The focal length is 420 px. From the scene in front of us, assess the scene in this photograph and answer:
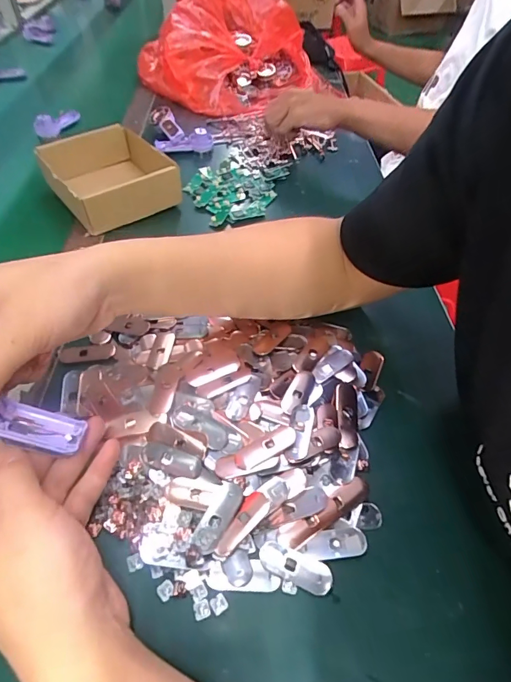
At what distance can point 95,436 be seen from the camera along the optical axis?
31.0 cm

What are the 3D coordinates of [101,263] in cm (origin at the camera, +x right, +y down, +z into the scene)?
(-10.7, -5.4, 29.1)

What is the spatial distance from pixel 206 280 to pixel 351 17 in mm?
948

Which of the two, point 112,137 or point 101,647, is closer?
point 101,647

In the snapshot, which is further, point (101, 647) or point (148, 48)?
point (148, 48)

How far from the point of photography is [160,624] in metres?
0.263

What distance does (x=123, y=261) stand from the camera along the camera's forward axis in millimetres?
300

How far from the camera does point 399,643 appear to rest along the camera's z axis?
10.45 inches

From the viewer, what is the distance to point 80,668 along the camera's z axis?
19.6 cm

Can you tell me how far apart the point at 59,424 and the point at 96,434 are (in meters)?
0.028

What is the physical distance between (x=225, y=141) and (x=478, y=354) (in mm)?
587

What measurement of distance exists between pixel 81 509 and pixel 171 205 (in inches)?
15.81

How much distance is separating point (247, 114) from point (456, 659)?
795 mm

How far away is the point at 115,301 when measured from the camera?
1.018 ft

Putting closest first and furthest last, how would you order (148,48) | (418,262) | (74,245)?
(418,262) → (74,245) → (148,48)

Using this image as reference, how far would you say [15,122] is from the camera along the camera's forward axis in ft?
2.732

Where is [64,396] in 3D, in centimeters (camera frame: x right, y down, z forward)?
(-16.8, 4.9, 37.1)

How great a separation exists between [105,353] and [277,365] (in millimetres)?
165

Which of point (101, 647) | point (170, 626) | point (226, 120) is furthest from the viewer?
point (226, 120)

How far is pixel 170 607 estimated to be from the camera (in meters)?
0.269

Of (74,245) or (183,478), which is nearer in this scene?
(183,478)

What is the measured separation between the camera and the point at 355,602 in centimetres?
27.8

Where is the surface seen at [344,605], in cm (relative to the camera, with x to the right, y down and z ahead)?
(5.9, 17.4, 27.7)
